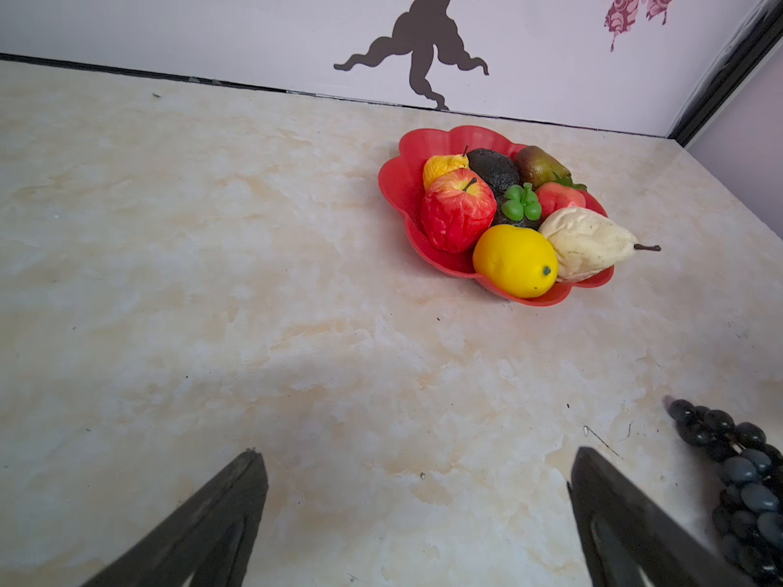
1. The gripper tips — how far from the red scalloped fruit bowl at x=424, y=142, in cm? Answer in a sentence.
The red scalloped fruit bowl at x=424, y=142 is 35.6 cm away.
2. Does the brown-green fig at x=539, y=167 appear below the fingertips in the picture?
No.
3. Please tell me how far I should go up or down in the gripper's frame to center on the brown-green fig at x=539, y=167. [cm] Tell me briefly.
2.8 cm up in the tool frame.
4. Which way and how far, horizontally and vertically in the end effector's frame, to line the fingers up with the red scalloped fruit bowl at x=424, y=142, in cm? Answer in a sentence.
The alignment correction needed for the red scalloped fruit bowl at x=424, y=142 in the gripper's frame is 1.3 cm right and 5.1 cm up.
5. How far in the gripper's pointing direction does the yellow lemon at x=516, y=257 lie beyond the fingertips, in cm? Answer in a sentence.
That'd be 19.2 cm.
